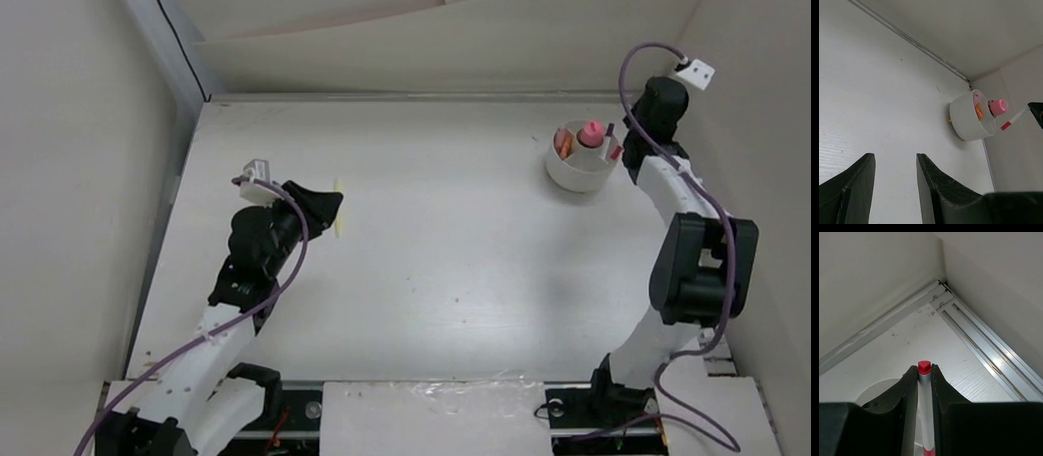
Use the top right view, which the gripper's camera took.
### How far should the jaws open to grab the pink-capped tube at (997, 105), in cm?
Approx. 5.4 cm.

### Estimate the distance between the camera and the white cup at (967, 117). Measure in cm.
Approx. 60.6 cm.

### need width of the white cup at (967, 117)
Measure in cm.
Approx. 10.9 cm.

### How far into the scene is the pink-capped tube at (997, 105), counting from the camera, in cm?
Approx. 60.0 cm.

